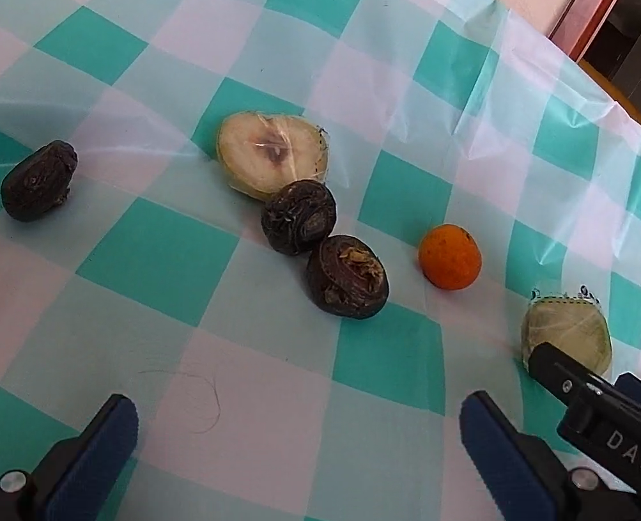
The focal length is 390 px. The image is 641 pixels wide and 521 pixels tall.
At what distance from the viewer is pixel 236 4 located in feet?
0.74

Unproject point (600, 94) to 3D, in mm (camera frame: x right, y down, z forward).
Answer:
(243, -148, 256)

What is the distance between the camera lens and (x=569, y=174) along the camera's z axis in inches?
10.58

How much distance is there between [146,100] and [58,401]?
170mm

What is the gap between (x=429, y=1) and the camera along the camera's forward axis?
9.38 inches

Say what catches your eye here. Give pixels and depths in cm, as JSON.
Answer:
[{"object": "green-checked tablecloth", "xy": [149, 264], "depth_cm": 15.9}]

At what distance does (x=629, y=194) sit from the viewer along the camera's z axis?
0.27 meters

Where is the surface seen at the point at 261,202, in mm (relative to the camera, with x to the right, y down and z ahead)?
(-32, -32, 214)

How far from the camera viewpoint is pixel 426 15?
0.24 m

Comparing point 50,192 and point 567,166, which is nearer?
point 50,192

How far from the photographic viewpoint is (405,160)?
0.26m

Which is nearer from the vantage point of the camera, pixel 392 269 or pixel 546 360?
pixel 546 360

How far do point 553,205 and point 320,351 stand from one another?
0.757 ft

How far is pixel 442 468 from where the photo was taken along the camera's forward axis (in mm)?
145

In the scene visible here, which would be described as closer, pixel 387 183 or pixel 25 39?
pixel 25 39

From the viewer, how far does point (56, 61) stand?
161 mm

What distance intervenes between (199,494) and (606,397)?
0.15 metres

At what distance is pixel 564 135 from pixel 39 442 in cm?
37.5
